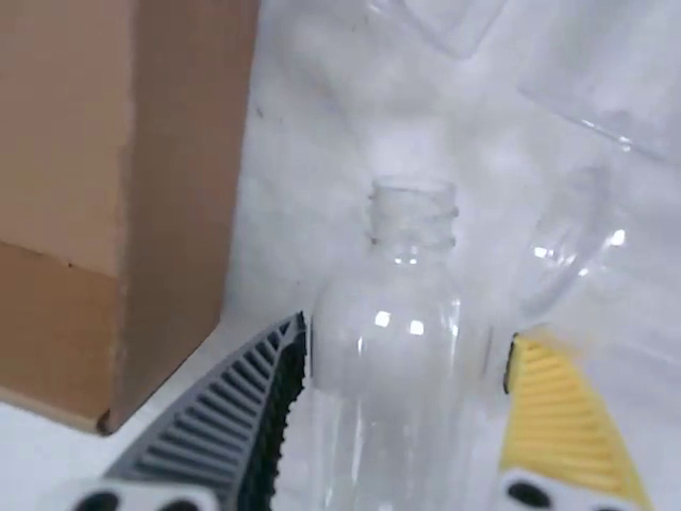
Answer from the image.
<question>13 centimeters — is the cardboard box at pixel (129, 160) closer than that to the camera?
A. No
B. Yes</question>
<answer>B</answer>
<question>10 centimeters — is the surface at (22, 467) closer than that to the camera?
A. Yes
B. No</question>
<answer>B</answer>
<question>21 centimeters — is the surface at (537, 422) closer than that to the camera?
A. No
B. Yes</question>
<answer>B</answer>
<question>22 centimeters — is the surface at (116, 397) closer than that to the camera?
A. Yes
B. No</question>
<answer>A</answer>
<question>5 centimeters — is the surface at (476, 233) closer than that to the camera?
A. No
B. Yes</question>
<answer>A</answer>
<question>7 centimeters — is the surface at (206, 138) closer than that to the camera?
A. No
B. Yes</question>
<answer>A</answer>
